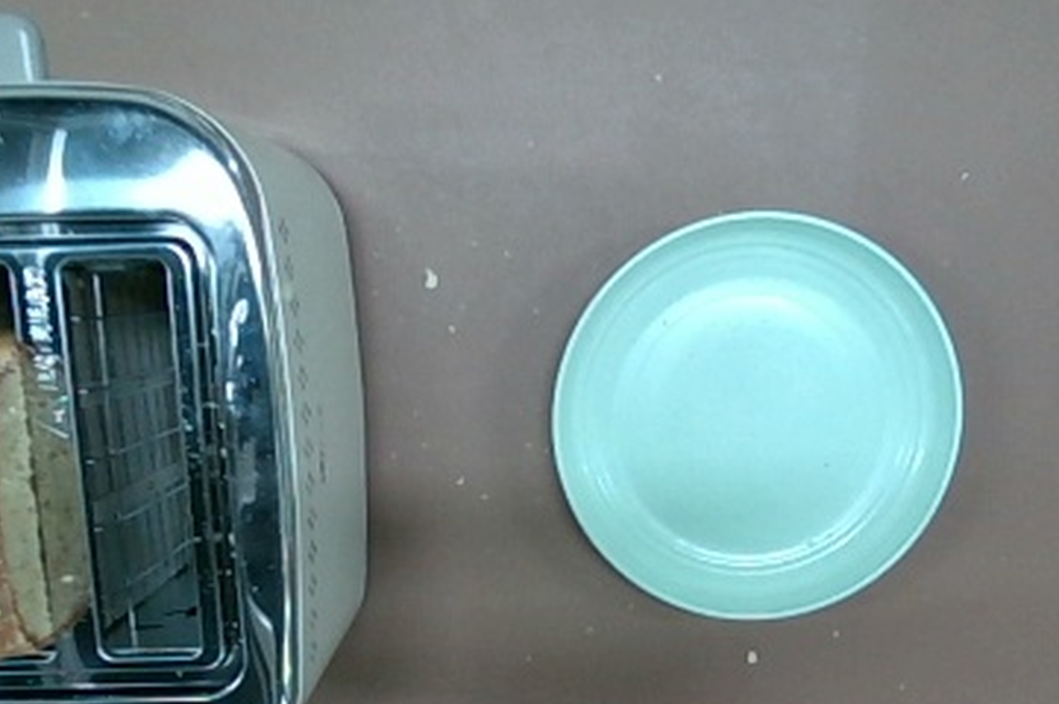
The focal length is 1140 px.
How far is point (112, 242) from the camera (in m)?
0.371
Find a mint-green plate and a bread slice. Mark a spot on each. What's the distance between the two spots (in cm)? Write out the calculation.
Mint-green plate: at (758, 397), depth ≈ 56.6 cm
Bread slice: at (1, 470), depth ≈ 35.0 cm
Gap across the image ≈ 27.3 cm
Depth gap = 56.6 - 35.0 = 21.6 cm
Distance = √(gap across the image² + depth gap²) = √(27.3² + 21.6²) = 34.8 cm
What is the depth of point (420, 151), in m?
0.543
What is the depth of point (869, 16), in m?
0.535
